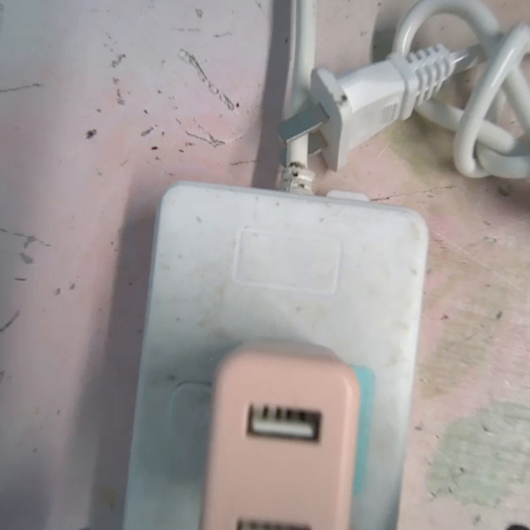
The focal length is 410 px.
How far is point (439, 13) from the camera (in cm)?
13.2
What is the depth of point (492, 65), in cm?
11.9
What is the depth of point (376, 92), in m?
0.121
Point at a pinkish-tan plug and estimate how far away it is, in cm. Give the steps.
Position in the image: (276, 480)
Endpoints: (206, 469), (353, 482)
Size in the image = √((353 − 206)² + (482 − 469)²) = 148 px
True size ≈ 2.5 cm
Depth = focal length × true size ÷ size in the image = 410 × 2.5 ÷ 148 = 6.9 cm
